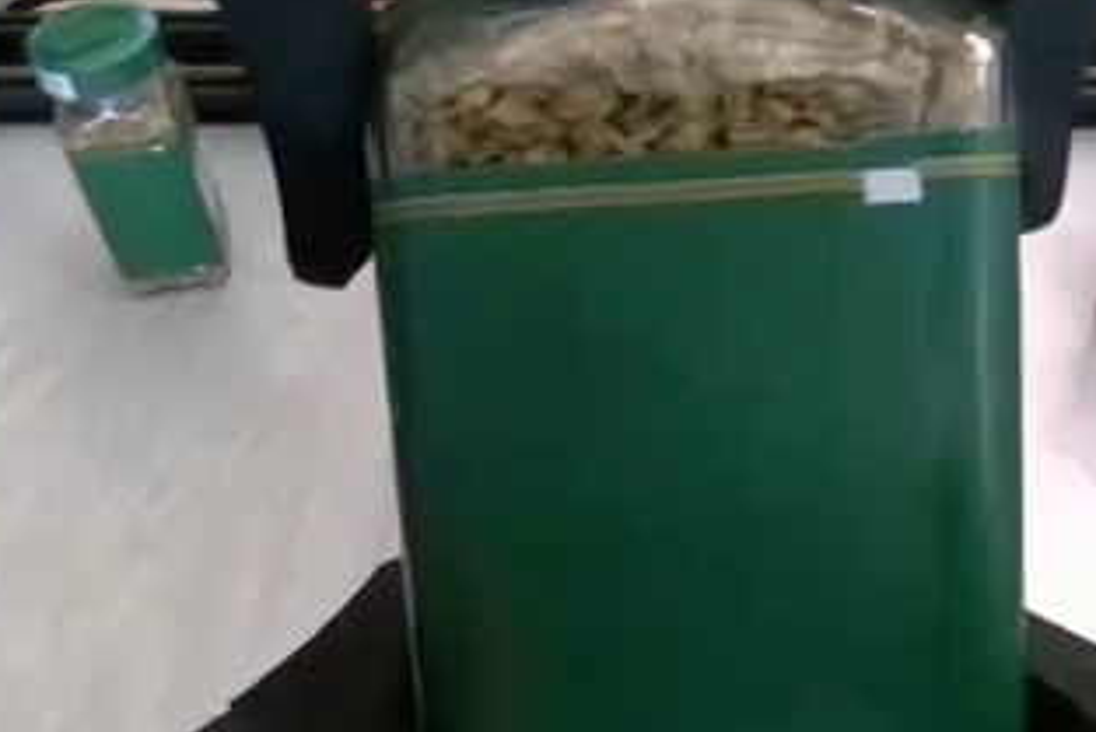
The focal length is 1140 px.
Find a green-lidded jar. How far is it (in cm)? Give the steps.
Position in the image: (113, 85)
Endpoints: (81, 7), (186, 286)
Size in the image = √((186 - 81)² + (286 - 7)²) = 298 px
Actual size ≈ 11.4 cm
Depth = focal length · actual size / size in the image = 1140 · 11.4 / 298 = 43.6 cm
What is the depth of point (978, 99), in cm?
6.9
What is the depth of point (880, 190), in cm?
6.7
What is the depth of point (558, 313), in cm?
6.8
